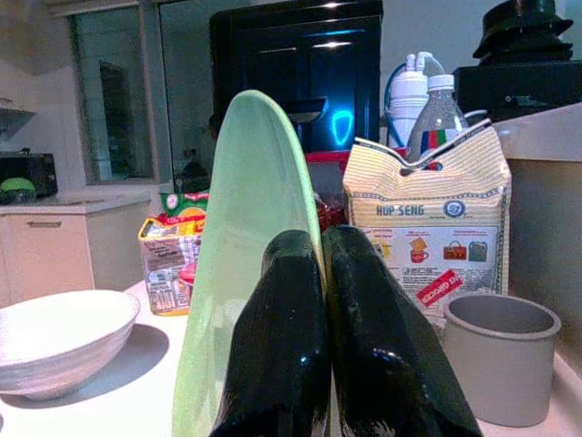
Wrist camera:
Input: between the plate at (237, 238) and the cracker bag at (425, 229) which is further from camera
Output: cracker bag
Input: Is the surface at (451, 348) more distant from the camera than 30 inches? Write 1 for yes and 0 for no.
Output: 0
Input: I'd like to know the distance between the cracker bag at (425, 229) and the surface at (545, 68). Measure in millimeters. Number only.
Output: 736
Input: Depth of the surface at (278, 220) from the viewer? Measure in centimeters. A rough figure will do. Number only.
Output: 17
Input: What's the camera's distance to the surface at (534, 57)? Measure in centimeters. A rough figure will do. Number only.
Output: 84
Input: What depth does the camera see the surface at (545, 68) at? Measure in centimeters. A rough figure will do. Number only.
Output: 83
